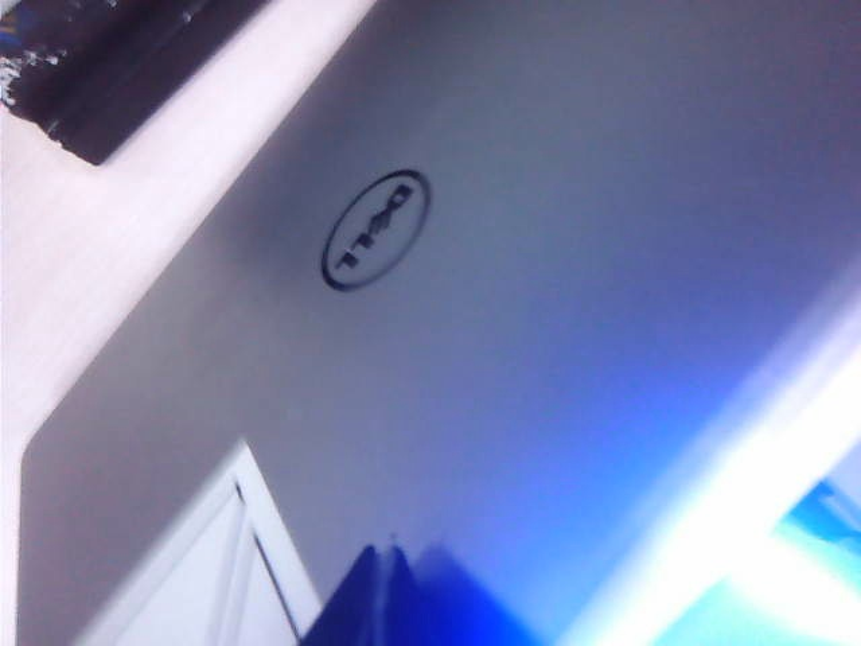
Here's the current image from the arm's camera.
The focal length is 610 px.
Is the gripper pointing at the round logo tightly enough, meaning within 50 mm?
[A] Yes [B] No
A
